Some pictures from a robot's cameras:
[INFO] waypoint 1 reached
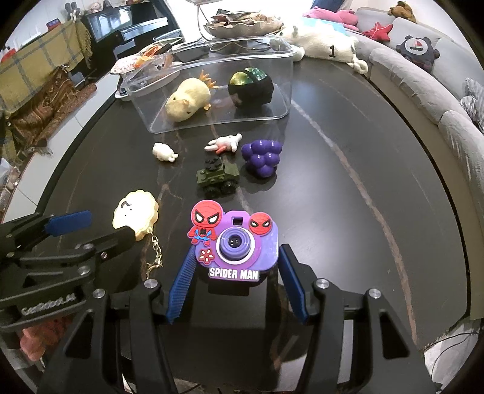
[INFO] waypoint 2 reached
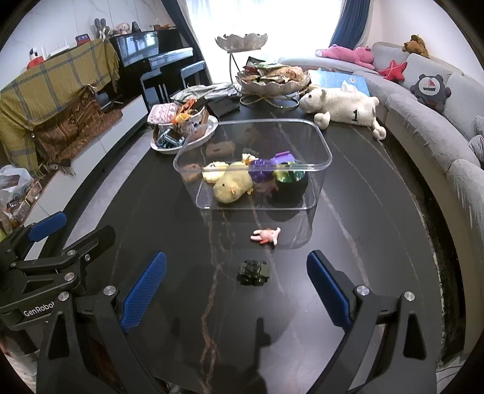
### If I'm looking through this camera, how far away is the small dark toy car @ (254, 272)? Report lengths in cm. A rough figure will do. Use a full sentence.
The camera is 22 centimeters from the small dark toy car @ (254, 272).

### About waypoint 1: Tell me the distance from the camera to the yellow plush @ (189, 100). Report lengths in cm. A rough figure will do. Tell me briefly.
The depth is 21 centimeters.

